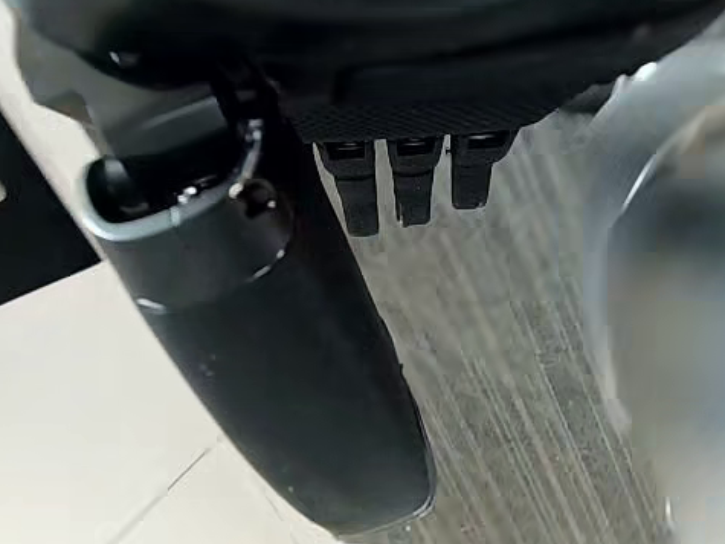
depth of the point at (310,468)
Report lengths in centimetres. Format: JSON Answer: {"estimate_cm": 8}
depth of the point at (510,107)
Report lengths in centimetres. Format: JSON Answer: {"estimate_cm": 6}
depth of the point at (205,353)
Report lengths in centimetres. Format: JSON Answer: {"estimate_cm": 6}
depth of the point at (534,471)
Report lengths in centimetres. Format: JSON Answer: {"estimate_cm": 78}
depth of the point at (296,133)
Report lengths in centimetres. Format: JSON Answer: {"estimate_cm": 7}
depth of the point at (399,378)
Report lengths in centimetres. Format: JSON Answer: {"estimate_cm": 8}
